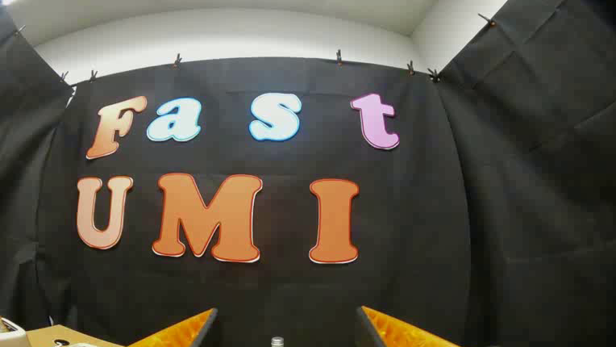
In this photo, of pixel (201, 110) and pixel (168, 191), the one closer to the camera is pixel (168, 191).
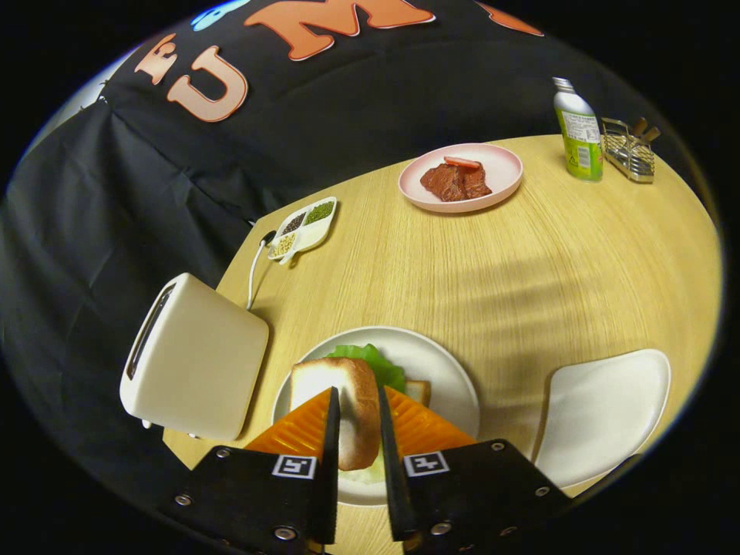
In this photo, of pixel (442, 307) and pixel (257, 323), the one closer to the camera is pixel (442, 307).
